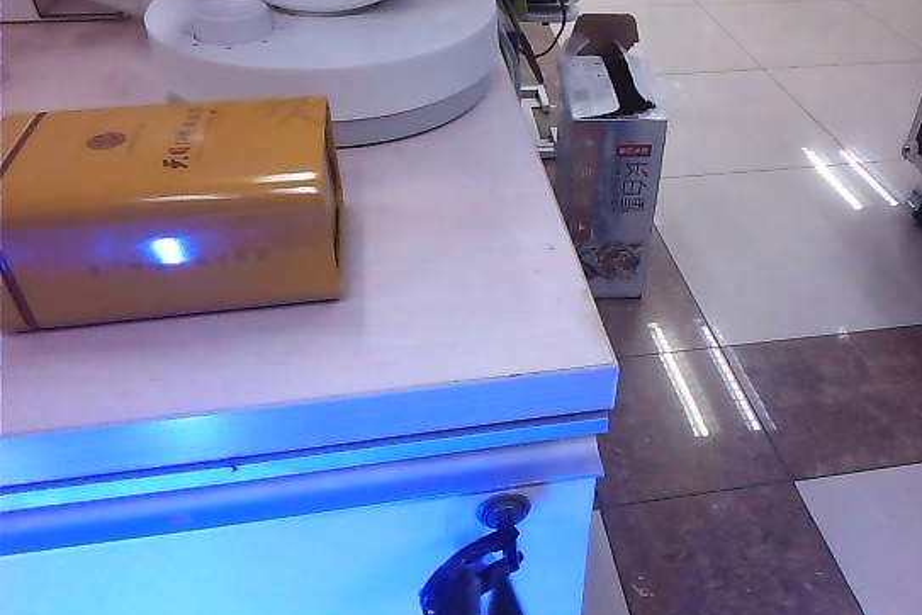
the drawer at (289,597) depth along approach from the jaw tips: 156 mm
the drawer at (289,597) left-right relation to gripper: left
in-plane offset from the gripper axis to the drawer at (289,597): 111 mm to the left and 218 mm down
